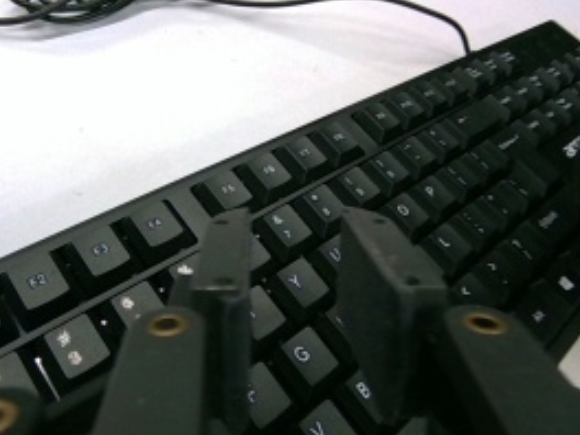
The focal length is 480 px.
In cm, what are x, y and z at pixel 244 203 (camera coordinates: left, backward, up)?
(1.6, -16.4, 0.5)

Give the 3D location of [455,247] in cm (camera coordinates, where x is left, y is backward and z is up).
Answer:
(-6.1, -18.2, -1.1)

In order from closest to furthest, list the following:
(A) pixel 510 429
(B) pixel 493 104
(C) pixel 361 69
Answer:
(A) pixel 510 429
(B) pixel 493 104
(C) pixel 361 69

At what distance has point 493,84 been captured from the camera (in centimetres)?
26.1

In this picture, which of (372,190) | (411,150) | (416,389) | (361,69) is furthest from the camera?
(361,69)

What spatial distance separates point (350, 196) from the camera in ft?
0.596

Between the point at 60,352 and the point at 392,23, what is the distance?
0.918 feet

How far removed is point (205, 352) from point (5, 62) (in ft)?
0.650

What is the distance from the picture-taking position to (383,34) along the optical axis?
300 millimetres

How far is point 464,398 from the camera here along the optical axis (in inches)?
2.47

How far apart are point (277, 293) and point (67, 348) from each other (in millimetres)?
63

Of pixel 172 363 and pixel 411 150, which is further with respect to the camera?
pixel 411 150

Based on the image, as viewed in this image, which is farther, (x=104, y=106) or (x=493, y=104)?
(x=493, y=104)

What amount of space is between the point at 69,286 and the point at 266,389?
2.46 inches

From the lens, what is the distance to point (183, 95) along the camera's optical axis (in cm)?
21.9

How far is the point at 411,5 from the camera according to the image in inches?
10.80

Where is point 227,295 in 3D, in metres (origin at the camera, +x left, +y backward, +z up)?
(0.010, -0.073, -0.012)

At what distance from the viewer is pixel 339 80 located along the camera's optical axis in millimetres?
260

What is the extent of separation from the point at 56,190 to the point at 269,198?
0.261 feet

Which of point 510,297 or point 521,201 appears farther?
point 521,201

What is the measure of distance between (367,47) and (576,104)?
0.120 metres

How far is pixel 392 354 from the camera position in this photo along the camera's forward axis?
0.080 meters

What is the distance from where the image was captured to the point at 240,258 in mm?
84
